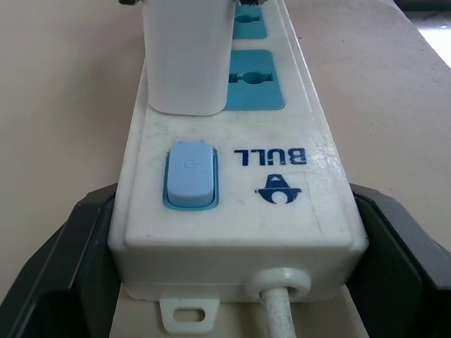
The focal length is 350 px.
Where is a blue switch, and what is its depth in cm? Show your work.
Position in the image: (190, 176)
Edges: (166, 175), (214, 175)
Size in the image = 214 - 166 = 48 px
Actual size ≈ 1.1 cm
Distance from the camera = focal length * actual size / size in the image = 350 * 1.1 / 48 = 8.0 cm
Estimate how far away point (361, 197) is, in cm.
8.4
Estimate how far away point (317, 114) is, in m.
0.099
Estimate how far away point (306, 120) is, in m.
0.097
